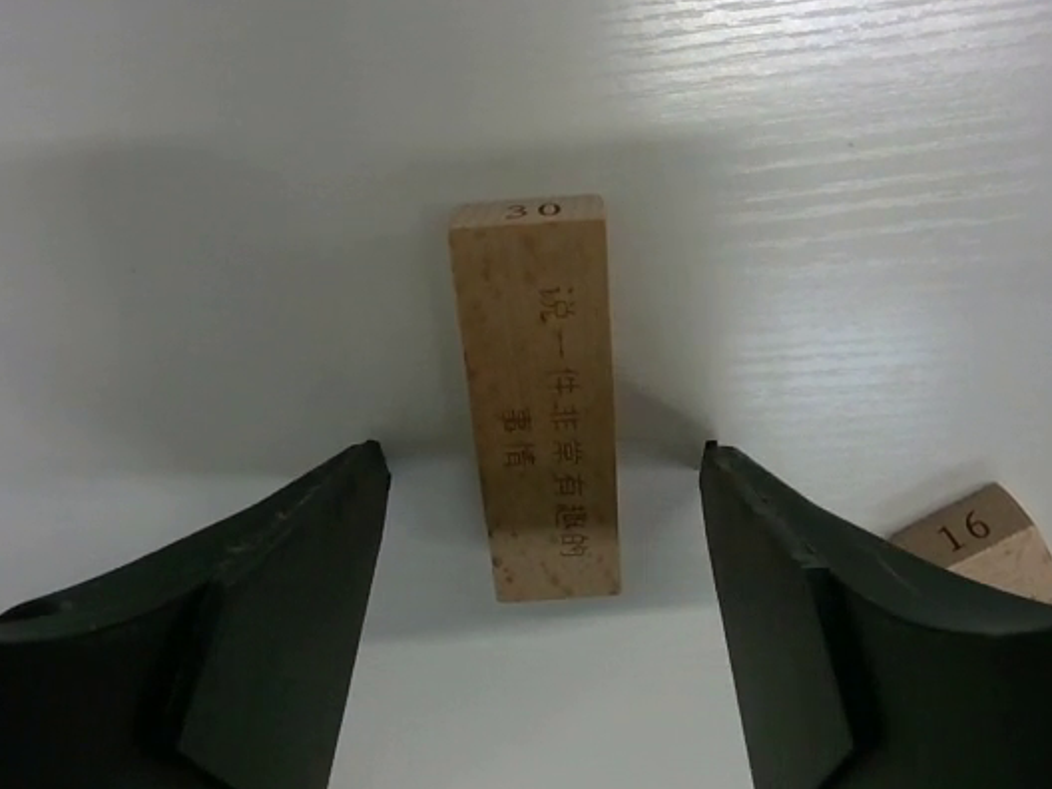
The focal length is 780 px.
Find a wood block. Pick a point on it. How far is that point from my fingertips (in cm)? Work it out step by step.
Where the fingertips would meet: at (538, 458), depth ≈ 14.9 cm
Wood block: at (528, 260), depth ≈ 12.1 cm
Ahead = object depth − fingertip depth = 12.1 − 14.9 = -2.8 cm
Right of the fingertips ≈ 0.0 cm
Down from the fingertips ≈ -3.4 cm
Distance = √(ahead² + right² + down²) = √((-2.8)² + 0.0² + (-3.4)²) = 4.4 cm
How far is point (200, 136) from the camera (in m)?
0.123
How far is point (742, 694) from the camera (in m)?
0.117
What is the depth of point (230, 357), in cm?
13.9
